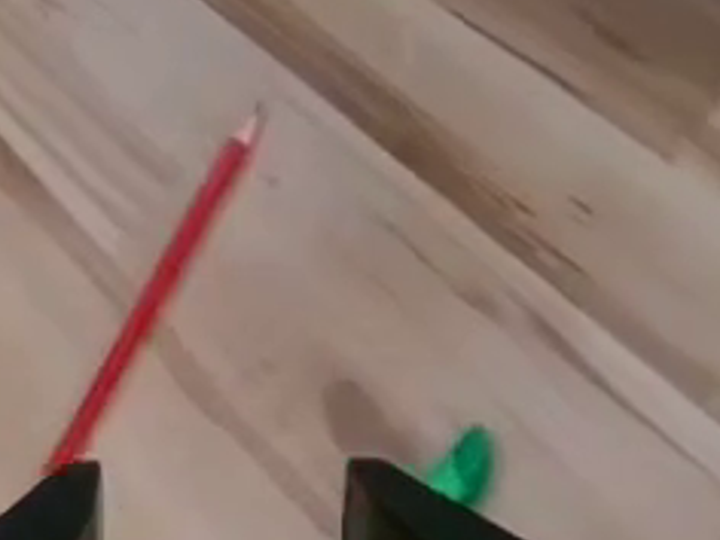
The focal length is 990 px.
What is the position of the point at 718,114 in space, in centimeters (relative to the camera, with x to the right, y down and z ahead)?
(9.1, -4.0, 29.1)

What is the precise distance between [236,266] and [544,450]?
11.0 centimetres

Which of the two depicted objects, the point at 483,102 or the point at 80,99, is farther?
the point at 80,99

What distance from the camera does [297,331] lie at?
0.310m

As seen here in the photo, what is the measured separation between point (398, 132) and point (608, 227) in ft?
0.224

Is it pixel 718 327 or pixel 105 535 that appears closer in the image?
pixel 718 327

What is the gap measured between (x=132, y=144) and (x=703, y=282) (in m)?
0.186

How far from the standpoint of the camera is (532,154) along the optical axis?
0.994 feet

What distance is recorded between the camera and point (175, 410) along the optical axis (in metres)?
0.314

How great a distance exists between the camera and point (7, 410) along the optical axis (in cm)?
33.4

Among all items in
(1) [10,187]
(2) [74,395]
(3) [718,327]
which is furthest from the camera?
(1) [10,187]

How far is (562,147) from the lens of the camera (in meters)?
0.301

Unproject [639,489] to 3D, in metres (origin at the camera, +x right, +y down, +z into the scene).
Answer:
(0.069, 0.056, 0.270)

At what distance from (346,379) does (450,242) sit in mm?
50

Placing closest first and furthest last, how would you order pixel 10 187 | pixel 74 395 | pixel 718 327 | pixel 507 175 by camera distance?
pixel 718 327 < pixel 507 175 < pixel 74 395 < pixel 10 187

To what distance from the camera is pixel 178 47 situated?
35.2cm

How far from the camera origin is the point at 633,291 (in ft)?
0.933

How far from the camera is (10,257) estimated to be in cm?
35.1

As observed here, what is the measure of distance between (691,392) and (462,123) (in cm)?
9.9

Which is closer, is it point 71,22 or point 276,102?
point 276,102

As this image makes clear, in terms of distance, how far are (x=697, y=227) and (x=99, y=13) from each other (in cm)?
22.0

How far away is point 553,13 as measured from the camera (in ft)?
1.026

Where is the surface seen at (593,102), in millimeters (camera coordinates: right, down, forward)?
(63, -46, 302)
